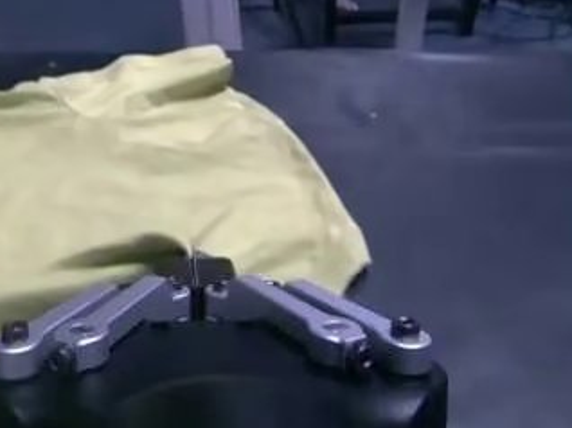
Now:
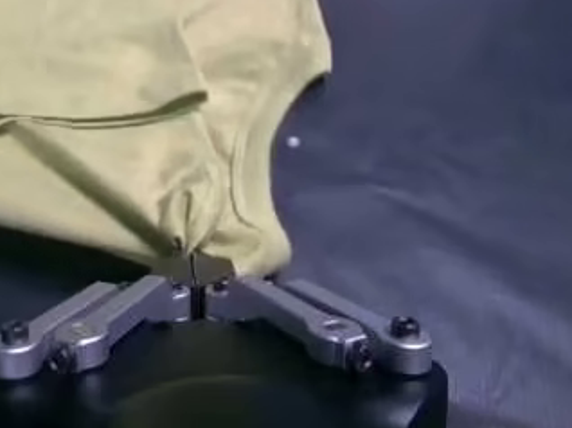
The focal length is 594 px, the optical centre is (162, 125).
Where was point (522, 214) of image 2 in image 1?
out of view
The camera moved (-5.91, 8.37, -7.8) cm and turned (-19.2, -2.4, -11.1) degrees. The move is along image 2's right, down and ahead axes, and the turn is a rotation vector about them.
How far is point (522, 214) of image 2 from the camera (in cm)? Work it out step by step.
Match in image 1: out of view, so can't triangulate
Depth ≈ 28.5 cm
